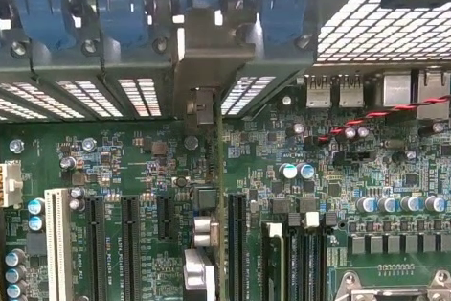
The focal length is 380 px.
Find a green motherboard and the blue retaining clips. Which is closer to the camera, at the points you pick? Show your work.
Green motherboard: at (145, 150), depth ≈ 21.8 cm
Blue retaining clips: at (126, 16), depth ≈ 9.7 cm
Compare the depths: 9.7 < 21.8
Answer: blue retaining clips
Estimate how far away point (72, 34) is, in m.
0.102
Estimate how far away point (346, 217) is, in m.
0.221
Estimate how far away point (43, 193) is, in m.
0.218
